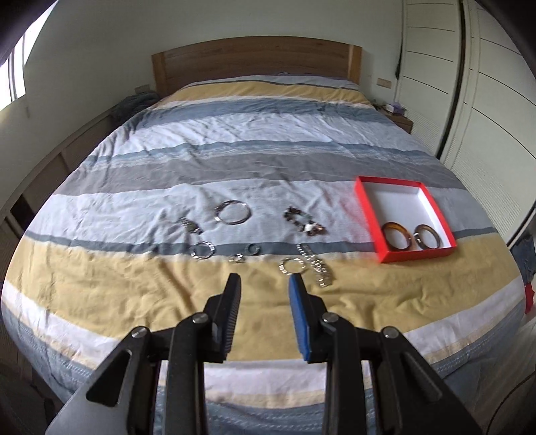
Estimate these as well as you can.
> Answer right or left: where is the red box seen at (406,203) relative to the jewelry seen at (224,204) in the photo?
right
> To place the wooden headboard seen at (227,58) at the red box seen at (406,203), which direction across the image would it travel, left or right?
right
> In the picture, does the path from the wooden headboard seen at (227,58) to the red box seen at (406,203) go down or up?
down
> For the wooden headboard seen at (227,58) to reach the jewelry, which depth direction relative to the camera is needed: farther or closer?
closer
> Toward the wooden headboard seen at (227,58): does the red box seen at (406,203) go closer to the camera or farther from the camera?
farther
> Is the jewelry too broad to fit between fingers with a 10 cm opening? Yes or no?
no
